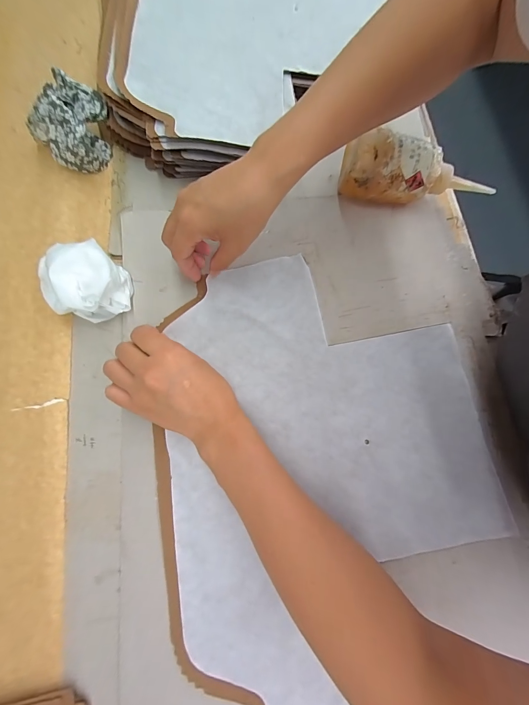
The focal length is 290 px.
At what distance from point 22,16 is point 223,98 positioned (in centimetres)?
35.2

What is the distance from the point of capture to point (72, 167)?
347 mm

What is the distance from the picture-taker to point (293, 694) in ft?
0.795

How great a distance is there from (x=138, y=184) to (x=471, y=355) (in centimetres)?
42.8

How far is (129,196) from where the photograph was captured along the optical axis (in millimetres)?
352

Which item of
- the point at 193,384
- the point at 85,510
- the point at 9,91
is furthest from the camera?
the point at 9,91

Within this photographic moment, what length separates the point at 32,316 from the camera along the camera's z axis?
31.0 centimetres

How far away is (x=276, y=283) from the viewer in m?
0.325

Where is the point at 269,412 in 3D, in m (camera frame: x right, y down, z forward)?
(0.005, 0.060, 0.292)

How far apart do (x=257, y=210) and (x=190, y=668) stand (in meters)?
0.387

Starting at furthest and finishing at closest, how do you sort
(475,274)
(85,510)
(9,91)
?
(9,91) > (475,274) > (85,510)

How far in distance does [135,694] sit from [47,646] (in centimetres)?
8.4

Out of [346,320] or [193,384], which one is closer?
[193,384]

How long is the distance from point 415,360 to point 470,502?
140 millimetres

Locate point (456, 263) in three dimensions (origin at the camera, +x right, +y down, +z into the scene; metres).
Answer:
(0.218, -0.101, 0.332)

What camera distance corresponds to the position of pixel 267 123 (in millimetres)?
326

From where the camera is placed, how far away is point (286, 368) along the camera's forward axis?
0.306 metres

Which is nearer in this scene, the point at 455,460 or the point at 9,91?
the point at 455,460

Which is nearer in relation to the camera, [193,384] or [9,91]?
[193,384]

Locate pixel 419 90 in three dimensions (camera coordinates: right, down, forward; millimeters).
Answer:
(126, -212, 237)

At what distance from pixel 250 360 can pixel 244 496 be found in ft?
0.431

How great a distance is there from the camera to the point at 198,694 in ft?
0.791

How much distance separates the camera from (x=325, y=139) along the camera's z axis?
0.234m
